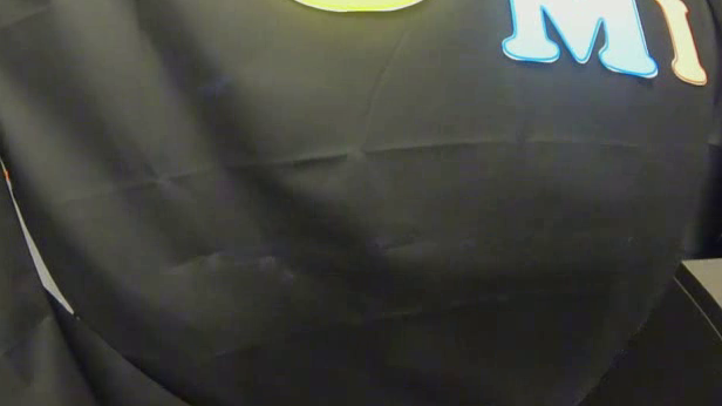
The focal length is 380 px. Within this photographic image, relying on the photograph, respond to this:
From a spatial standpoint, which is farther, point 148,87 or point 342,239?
point 342,239

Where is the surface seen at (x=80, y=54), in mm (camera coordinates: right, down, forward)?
(-415, -292, 435)

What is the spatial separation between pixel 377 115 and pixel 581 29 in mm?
477

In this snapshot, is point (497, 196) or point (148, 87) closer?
point (148, 87)

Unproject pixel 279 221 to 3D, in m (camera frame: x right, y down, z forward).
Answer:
(-0.137, 0.034, 0.640)

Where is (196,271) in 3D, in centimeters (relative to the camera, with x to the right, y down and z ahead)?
(-28.4, 13.0, 60.9)

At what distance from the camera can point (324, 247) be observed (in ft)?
2.20

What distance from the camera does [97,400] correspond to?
51.4cm

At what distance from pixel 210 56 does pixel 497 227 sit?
612 millimetres

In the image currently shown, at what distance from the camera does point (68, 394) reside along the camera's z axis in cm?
45.0

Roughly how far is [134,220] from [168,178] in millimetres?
96

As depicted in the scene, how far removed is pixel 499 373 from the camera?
839mm

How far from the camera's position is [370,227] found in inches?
26.46

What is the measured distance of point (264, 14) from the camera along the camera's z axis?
0.54 meters

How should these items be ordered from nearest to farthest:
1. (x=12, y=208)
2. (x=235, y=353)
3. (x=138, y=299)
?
(x=12, y=208) → (x=138, y=299) → (x=235, y=353)

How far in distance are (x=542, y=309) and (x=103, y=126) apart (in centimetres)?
95.8

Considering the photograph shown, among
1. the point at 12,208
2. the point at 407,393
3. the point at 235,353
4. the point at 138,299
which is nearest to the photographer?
the point at 12,208

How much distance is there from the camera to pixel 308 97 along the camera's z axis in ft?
1.95

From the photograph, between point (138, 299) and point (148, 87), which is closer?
point (148, 87)

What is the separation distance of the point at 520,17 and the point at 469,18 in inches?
4.23

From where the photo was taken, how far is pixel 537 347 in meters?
0.82

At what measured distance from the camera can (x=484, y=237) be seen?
715 millimetres

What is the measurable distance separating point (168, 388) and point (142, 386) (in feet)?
0.20
